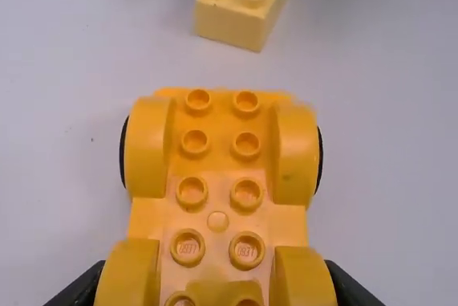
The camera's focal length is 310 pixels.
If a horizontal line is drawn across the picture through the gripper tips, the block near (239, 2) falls above it.
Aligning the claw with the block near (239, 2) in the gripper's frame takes 1.3 centimetres to the right and 7.7 centimetres up.
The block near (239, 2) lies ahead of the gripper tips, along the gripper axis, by 7.9 centimetres.
